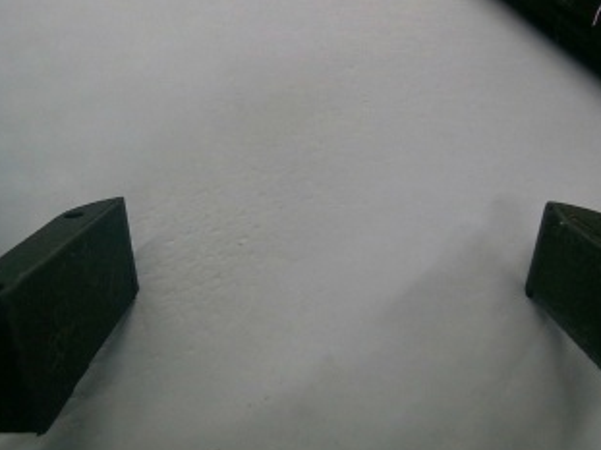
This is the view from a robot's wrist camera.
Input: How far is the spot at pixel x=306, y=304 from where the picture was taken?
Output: Approx. 9.6 cm.
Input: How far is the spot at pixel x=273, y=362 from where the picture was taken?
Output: Approx. 9.0 cm.
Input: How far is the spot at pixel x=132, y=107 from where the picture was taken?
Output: Approx. 11.8 cm.
